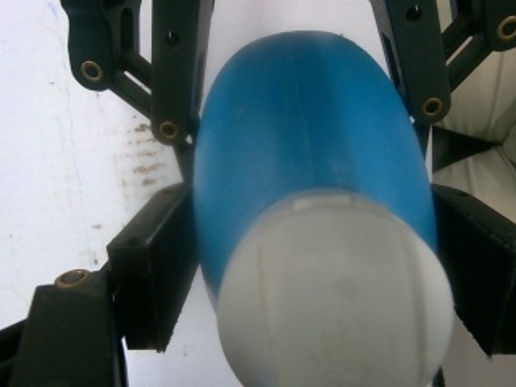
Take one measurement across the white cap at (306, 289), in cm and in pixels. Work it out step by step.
Physical size ≈ 3.8 cm
Edge pixels: (221, 289), (449, 289)
Apparent size = 449 - 221 = 228 px
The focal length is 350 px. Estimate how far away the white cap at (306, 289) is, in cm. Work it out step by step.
Distance from the camera = focal length × physical size / apparent size = 350 × 3.8 / 228 = 5.8 cm
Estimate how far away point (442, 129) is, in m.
0.498
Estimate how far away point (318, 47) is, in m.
0.088
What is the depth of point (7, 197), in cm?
30.0
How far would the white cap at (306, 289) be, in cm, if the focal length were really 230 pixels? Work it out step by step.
Distance from the camera = focal length × physical size / apparent size = 230 × 3.8 / 228 = 3.8 cm
